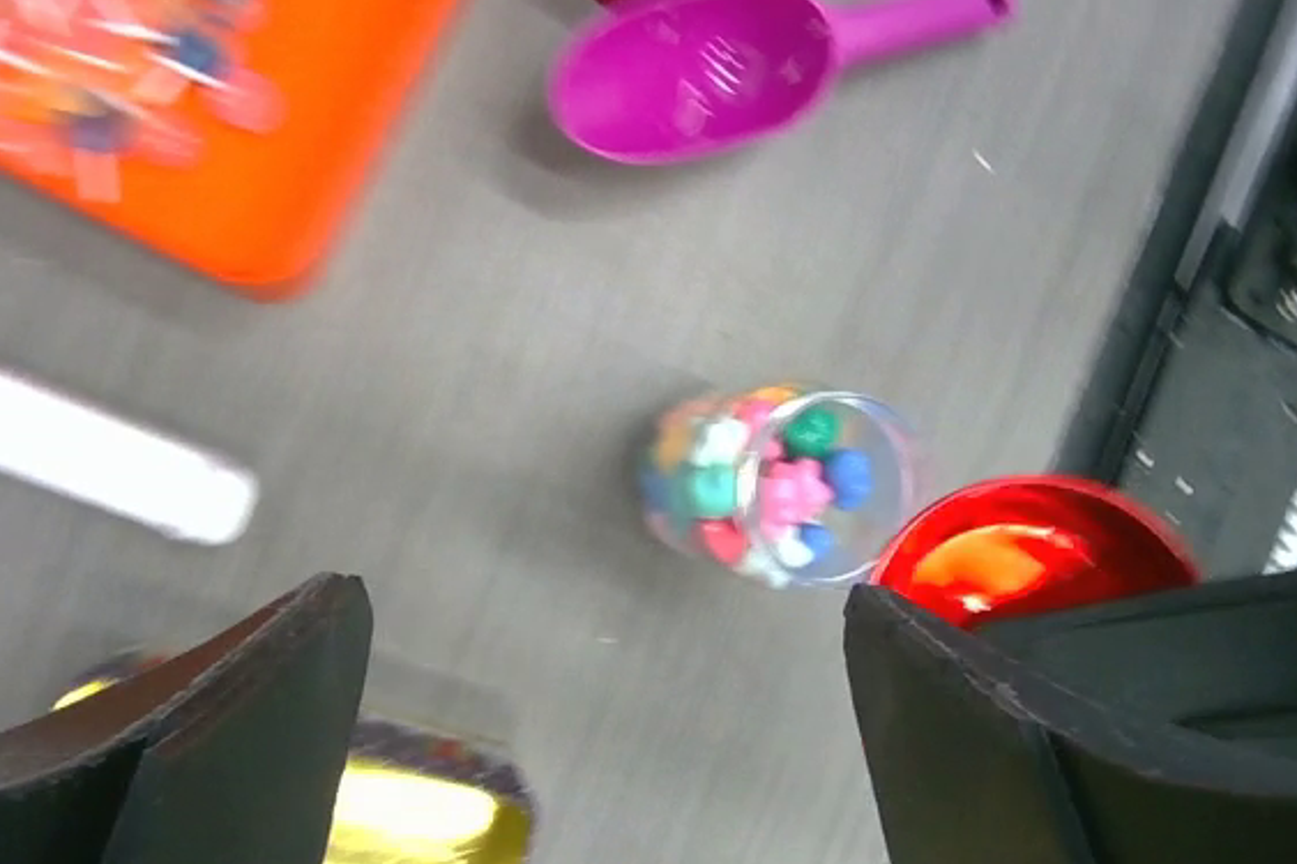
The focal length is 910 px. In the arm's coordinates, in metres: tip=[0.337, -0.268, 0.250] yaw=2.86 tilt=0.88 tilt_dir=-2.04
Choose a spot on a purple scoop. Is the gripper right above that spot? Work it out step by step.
Purple scoop: pixel (680, 74)
Going straight down, the gripper lands at: (486, 519)
Offset right in the image ≈ 0.077 m
Offset up in the image ≈ 0.180 m
Image right, in the arm's axes = (cos(yaw), sin(yaw)) = (cos(2.86), sin(2.86)) = (-0.961, 0.278)
Image up, in the arm's axes = (-sin(yaw), cos(yaw)) = (-0.278, -0.961)
Move = offset right * image right + offset up * image up = 0.077 * (-0.961, 0.278) + 0.180 * (-0.278, -0.961) = (-0.124, -0.152) m
Target = tip + move = (0.337, -0.268) + (-0.124, -0.152) = (0.213, -0.420) m
Distance to move = sqrt((-0.124)^2 + (-0.152)^2) = 0.196 m
Lined up (within 0.02 m)? 0.196 >= 0.02, so no
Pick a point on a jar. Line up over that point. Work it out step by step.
Jar: pixel (784, 484)
Going straight down, the gripper lands at: (486, 519)
Offset right in the image ≈ 0.097 m
Offset up in the image ≈ 0.014 m
Image right, in the arm's axes = (cos(yaw), sin(yaw)) = (cos(2.86), sin(2.86)) = (-0.961, 0.278)
Image up, in the arm's axes = (-sin(yaw), cos(yaw)) = (-0.278, -0.961)
Move = offset right * image right + offset up * image up = 0.097 * (-0.961, 0.278) + 0.014 * (-0.278, -0.961) = (-0.097, 0.014) m
Target = tip + move = (0.337, -0.268) + (-0.097, 0.014) = (0.240, -0.254) m
Distance to move = sqrt((-0.097)^2 + 0.014^2) = 0.098 m
Lined up before the move (within 0.02 m)? 0.098 >= 0.02, so no
